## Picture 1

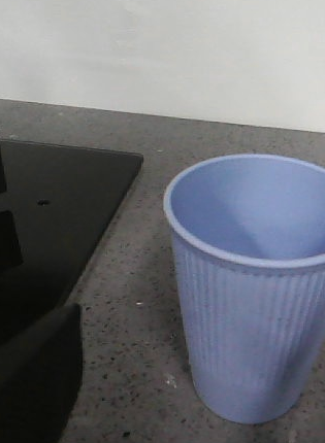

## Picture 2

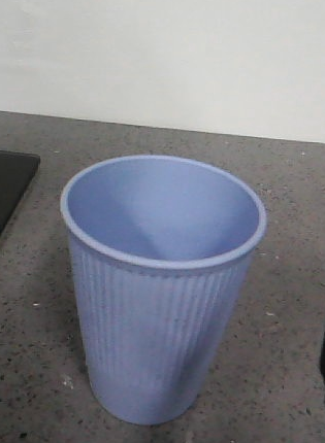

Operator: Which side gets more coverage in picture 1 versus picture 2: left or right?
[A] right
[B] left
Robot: B
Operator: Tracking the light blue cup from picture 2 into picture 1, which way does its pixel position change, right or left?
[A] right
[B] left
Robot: A
